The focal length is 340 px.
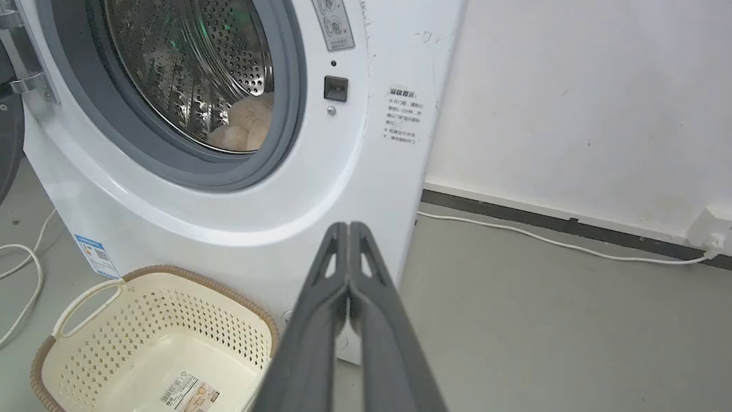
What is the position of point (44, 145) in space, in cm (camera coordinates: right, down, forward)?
(-47.6, -9.1, 45.9)

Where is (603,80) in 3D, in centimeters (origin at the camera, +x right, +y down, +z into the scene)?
(47.5, -25.2, 71.6)

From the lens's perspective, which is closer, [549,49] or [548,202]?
[549,49]

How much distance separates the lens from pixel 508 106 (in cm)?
78.9

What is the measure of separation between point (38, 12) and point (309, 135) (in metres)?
0.35

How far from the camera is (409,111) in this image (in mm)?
295

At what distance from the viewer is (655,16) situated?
2.101 feet

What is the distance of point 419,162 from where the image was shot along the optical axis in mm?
320

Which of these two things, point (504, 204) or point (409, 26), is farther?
point (504, 204)

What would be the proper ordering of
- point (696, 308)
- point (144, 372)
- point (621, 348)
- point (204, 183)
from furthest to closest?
point (696, 308) → point (621, 348) → point (144, 372) → point (204, 183)

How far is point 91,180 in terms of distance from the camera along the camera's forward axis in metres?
0.47

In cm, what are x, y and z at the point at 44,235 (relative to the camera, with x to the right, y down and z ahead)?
(-79.7, 7.4, 76.8)

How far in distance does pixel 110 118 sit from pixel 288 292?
341 millimetres

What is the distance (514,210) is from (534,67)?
1.144 ft

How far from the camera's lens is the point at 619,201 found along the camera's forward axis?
83.9 centimetres

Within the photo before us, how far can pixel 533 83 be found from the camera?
0.75m

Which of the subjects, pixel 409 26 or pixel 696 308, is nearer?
pixel 409 26

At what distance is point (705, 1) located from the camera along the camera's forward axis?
608 mm

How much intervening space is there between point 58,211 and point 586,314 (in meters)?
1.04

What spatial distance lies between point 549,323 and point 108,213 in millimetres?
839

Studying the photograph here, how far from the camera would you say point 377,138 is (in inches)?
12.47

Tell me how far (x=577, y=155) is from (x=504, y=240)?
0.25 m

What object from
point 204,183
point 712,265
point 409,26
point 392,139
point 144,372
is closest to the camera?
point 409,26
